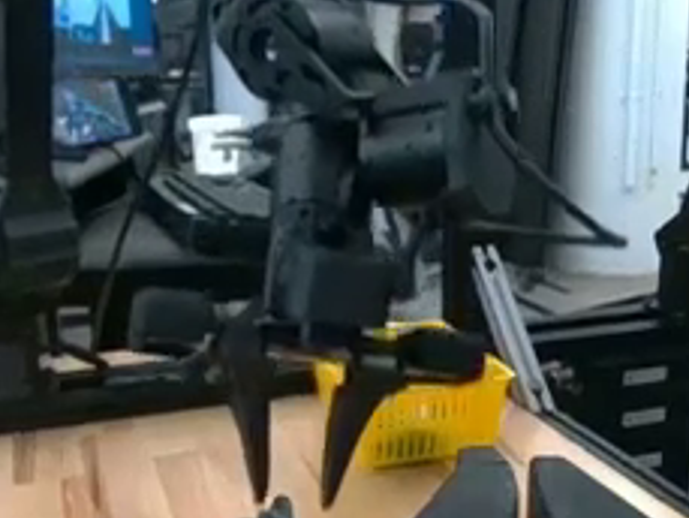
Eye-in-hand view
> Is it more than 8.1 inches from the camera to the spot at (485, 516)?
nope
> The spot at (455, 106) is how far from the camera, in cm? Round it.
50 centimetres or so.
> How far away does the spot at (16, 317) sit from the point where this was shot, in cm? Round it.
Depth: 70 centimetres.
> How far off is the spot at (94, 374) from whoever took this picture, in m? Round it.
0.76 metres.
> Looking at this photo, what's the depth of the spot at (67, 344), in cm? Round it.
About 75 centimetres.
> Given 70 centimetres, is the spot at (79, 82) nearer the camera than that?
nope
